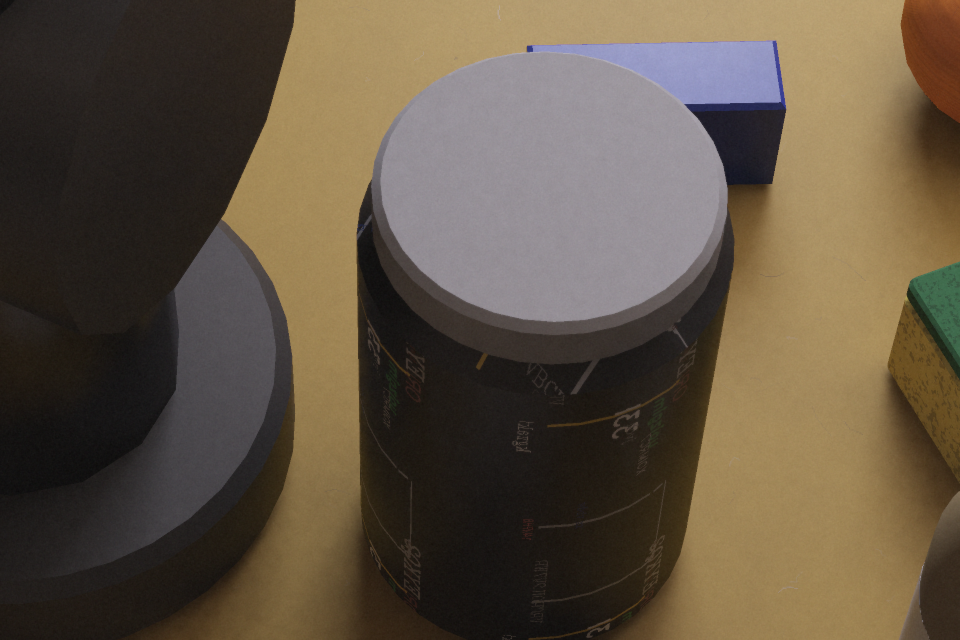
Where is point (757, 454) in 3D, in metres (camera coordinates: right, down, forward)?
(0.073, 0.036, 0.718)

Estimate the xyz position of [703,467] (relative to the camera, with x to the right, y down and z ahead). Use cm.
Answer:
(5.9, 3.9, 71.5)

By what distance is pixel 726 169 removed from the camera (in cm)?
76.1

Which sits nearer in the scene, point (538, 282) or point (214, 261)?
point (538, 282)

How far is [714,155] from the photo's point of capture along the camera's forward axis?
595 millimetres

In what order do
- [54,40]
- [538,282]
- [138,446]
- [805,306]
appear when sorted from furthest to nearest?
[805,306] > [138,446] > [538,282] > [54,40]

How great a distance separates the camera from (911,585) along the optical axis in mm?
696

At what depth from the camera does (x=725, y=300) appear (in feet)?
1.97

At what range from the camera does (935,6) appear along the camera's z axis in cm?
75.0

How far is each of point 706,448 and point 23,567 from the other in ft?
0.60

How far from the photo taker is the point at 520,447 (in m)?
0.60

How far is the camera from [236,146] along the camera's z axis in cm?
60.4

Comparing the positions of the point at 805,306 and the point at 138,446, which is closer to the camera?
the point at 138,446

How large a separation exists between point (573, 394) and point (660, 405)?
0.03 m

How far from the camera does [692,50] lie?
750 mm

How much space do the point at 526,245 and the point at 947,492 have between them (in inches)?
7.31

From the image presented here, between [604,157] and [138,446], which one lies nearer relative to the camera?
[604,157]

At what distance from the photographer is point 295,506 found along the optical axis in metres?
0.70

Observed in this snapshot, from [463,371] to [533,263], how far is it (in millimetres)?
28

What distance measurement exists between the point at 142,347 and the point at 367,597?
0.304ft

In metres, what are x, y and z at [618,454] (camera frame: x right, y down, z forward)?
(0.031, 0.030, 0.607)

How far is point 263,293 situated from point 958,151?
213 mm

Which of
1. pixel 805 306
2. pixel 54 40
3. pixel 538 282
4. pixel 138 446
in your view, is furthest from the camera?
pixel 805 306
